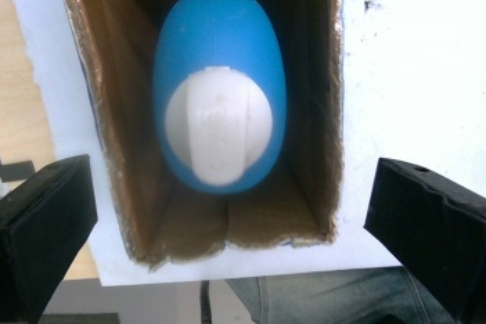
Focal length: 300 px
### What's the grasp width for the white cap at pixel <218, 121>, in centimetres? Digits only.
3.1

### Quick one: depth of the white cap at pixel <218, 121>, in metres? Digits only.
0.085

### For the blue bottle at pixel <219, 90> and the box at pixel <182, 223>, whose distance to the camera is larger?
box

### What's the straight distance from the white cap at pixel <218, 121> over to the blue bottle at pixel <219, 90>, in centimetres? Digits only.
0.9

